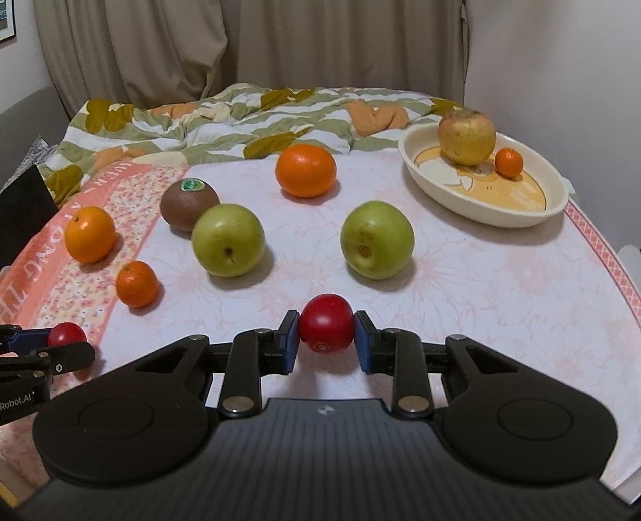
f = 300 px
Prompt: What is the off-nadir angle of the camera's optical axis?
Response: 43°

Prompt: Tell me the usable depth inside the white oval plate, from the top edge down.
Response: 3.0cm

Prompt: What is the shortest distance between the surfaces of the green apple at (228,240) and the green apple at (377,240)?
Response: 5.4cm

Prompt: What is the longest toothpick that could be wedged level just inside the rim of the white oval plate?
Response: 18.2cm

